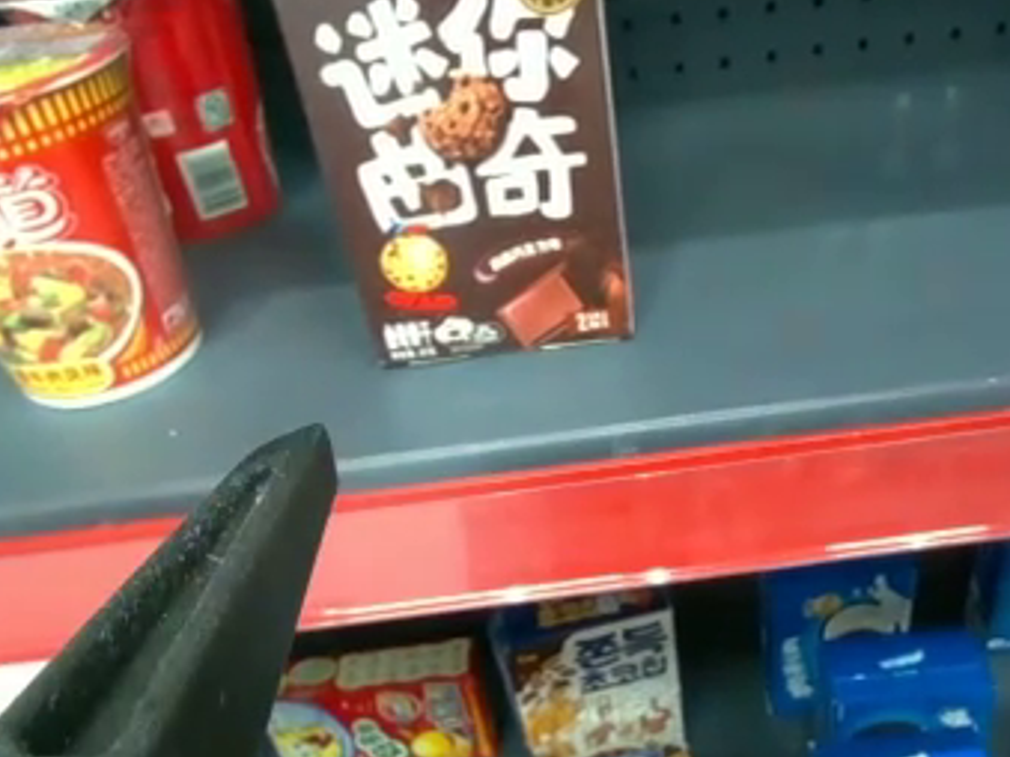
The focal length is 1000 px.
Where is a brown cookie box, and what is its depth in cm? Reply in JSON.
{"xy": [445, 58], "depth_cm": 28.0}
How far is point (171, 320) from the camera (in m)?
0.347
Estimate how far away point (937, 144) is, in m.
0.457
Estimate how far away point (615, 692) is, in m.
0.616
